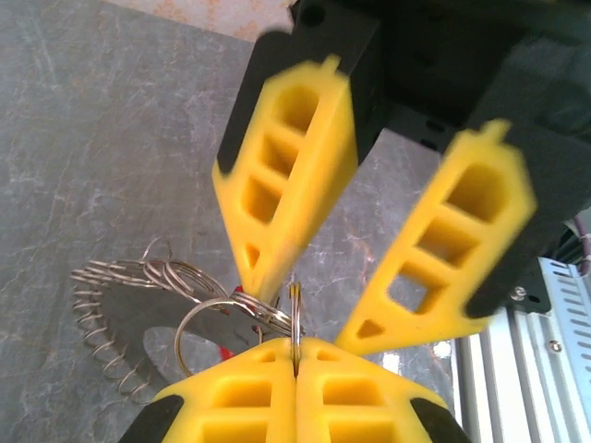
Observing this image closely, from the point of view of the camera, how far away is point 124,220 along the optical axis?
0.318 m

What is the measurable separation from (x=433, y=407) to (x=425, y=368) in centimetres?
25.1

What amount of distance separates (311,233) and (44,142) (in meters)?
0.357

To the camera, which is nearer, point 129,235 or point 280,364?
point 280,364

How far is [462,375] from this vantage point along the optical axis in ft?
0.954

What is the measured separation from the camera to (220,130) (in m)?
0.412

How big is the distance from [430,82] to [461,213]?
0.044 m

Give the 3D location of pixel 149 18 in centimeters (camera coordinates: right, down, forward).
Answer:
(-21.2, -30.5, 53.8)

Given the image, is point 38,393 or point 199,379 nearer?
point 199,379

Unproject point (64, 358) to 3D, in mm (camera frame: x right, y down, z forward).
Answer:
(-153, 92, 243)

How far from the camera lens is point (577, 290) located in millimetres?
357

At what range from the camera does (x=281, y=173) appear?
101 millimetres

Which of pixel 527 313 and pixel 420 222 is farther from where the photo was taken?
pixel 527 313

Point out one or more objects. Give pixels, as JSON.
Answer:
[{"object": "thin split ring", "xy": [295, 309]}, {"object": "flat grey keyring", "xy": [125, 318]}]

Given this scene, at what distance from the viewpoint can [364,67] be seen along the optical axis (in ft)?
0.288

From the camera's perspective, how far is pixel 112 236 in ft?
1.002

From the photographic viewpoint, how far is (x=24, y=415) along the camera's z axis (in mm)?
221

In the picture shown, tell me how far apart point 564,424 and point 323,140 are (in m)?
0.327
